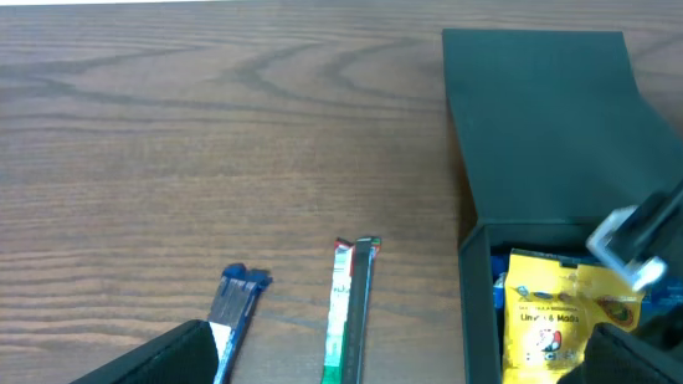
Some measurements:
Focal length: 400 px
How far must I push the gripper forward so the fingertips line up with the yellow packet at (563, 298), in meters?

0.161 m

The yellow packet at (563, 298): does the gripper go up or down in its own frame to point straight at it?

down

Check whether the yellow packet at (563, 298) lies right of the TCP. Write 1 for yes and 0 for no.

1

